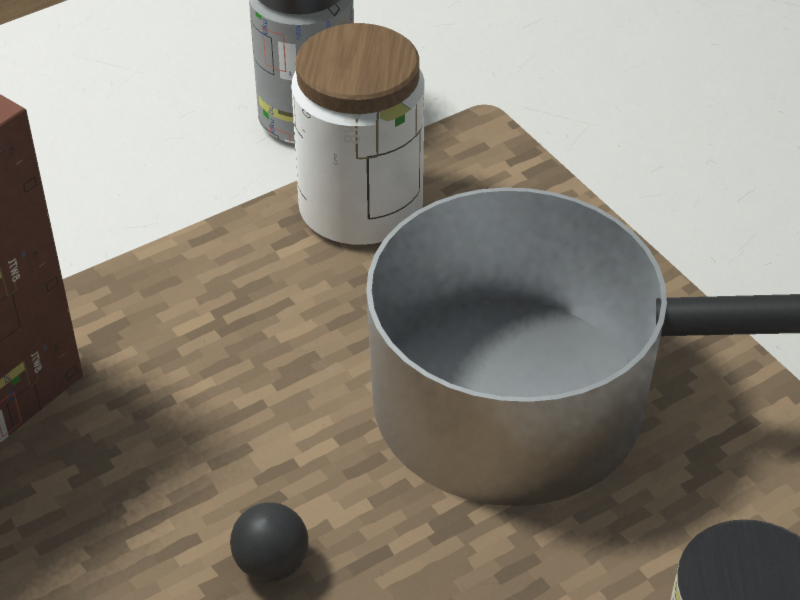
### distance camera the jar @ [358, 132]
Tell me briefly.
Maybe 0.988 m.

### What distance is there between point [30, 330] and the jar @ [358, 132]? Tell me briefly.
Straight line: 0.233 m.

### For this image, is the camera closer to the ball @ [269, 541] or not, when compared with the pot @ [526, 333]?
Yes

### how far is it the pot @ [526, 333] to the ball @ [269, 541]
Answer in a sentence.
It's about 0.240 m.

